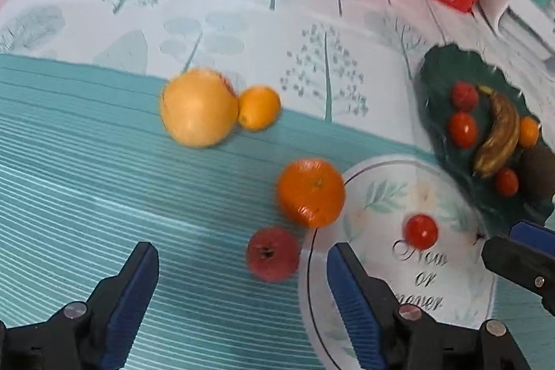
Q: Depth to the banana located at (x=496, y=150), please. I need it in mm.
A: Maybe 232 millimetres.
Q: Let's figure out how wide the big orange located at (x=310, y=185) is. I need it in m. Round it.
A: It measures about 0.04 metres.
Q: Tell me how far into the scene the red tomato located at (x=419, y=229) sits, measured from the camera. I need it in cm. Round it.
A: Approximately 20 centimetres.
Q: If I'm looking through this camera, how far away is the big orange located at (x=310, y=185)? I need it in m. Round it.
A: Roughly 0.19 metres from the viewpoint.
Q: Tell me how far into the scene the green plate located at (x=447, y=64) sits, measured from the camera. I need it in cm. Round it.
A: Estimated at 30 centimetres.
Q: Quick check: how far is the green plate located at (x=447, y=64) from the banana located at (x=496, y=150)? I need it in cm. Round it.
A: The distance is about 13 centimetres.
